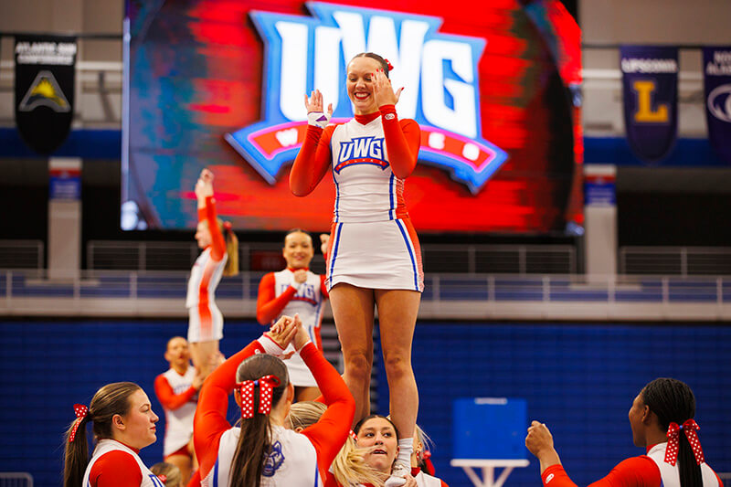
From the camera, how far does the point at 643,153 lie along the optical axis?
23.1m

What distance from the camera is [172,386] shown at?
15.5 meters

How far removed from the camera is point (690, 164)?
28.5 meters

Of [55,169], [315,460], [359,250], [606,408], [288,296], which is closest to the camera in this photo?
[315,460]

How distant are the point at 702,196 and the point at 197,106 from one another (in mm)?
15847

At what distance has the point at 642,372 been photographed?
2533 centimetres

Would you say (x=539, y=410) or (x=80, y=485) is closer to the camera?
(x=80, y=485)

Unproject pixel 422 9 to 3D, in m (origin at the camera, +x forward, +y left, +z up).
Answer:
(23.23, -0.80, 3.29)

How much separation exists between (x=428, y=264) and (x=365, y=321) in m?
23.5

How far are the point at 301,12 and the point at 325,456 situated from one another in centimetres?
1808

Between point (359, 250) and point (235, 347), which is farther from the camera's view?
point (235, 347)

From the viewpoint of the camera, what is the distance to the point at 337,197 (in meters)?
7.14

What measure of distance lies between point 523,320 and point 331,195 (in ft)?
17.8

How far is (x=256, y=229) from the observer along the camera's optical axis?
2155 centimetres

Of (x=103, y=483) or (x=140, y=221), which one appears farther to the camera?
(x=140, y=221)

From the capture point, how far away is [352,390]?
6.79 m

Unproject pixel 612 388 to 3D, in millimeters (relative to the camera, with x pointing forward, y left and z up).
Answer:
(25203, -3766, -2214)

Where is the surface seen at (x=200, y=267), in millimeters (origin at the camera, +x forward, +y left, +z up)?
(13633, 1359, -196)

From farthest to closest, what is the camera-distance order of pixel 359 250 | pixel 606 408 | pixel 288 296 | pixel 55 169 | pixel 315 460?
pixel 55 169, pixel 606 408, pixel 288 296, pixel 359 250, pixel 315 460

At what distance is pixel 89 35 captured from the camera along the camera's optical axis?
24.0 m

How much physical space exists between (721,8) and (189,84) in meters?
14.9

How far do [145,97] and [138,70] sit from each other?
37cm

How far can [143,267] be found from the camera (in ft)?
95.5
